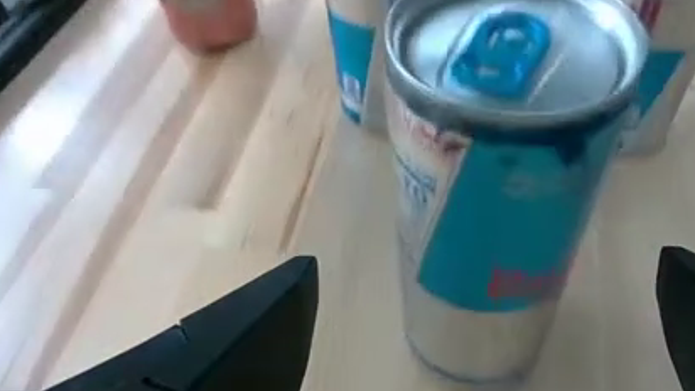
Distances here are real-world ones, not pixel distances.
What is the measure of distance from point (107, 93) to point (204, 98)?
0.227 feet

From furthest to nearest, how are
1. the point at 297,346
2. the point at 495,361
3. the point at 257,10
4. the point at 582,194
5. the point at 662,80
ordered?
the point at 257,10, the point at 662,80, the point at 495,361, the point at 582,194, the point at 297,346

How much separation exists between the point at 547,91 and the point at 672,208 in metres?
0.17

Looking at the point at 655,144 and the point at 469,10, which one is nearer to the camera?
the point at 469,10

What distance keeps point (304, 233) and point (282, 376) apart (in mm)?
162

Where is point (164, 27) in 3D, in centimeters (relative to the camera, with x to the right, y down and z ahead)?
(-14.1, -13.2, 44.7)

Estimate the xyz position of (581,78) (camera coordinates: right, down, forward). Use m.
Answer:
(0.047, -0.024, 0.105)

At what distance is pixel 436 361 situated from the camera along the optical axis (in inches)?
7.37

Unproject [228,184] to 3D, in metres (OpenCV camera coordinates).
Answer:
(-0.069, -0.007, 0.334)

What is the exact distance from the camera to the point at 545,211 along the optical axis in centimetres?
11.6

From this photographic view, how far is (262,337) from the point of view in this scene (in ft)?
0.27

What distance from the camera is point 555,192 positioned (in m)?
0.11

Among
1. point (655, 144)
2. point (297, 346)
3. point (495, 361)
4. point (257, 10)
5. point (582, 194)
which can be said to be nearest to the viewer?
point (297, 346)

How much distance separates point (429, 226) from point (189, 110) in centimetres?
28.6

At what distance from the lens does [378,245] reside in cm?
24.1

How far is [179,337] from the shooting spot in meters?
0.08

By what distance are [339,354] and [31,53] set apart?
0.36 meters

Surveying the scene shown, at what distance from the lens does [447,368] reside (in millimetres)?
185

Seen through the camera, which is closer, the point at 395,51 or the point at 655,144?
the point at 395,51

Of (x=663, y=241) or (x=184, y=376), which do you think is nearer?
(x=184, y=376)

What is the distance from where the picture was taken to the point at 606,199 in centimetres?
24.1

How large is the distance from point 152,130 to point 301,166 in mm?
105

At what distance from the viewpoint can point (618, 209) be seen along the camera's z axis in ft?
0.78
